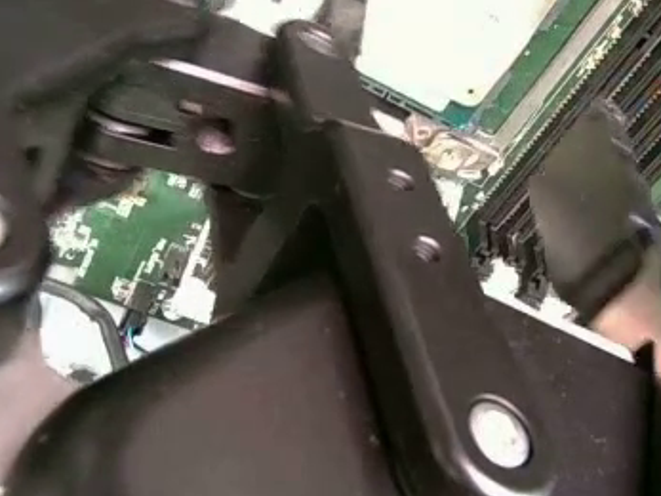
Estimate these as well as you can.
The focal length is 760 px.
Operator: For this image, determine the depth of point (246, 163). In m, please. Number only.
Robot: 0.114
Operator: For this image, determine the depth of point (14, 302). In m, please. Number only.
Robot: 0.066
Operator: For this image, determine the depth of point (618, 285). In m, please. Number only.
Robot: 0.120
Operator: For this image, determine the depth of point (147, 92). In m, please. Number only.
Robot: 0.101
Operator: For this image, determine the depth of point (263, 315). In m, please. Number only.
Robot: 0.077
